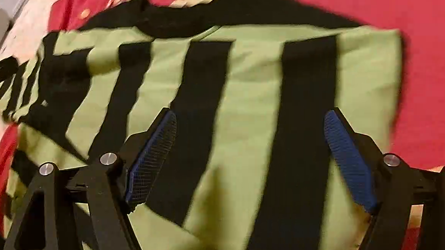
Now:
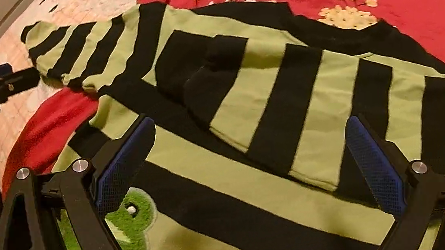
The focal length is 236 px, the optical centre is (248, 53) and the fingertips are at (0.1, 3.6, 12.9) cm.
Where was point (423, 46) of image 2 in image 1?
out of view
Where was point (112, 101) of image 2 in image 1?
[26, 127]
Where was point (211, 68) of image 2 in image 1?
[68, 83]
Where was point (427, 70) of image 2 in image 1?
[294, 31]
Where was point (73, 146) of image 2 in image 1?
[17, 171]
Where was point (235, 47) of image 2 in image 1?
[81, 59]
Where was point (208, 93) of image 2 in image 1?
[63, 108]
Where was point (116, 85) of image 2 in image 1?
[30, 113]
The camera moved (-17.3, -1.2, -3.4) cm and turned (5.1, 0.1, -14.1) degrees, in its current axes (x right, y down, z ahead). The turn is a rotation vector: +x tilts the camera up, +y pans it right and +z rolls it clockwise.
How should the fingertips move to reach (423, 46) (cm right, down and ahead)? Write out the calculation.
Match in image 1: out of view, so can't triangulate
Depth ≈ 25.2 cm
Right of the camera ≈ 23.6 cm
Down from the camera ≈ -1.0 cm
From the fingertips = (right, down, depth) - fingertips = (23.6, -1.0, 25.2) - (0.1, 3.6, 12.9) = (23.5, -4.6, 12.3) cm
Between the fingers? no
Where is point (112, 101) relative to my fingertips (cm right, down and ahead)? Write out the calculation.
Match in image 1: (26, 127)
Lens distortion: too large to triangulate
Depth ≈ 22.9 cm
Right of the camera ≈ -15.2 cm
Down from the camera ≈ 5.5 cm
From the fingertips = (right, down, depth) - fingertips = (-15.2, 5.5, 22.9) - (0.1, 3.6, 12.9) = (-15.3, 1.9, 10.0) cm
Between the fingers? no
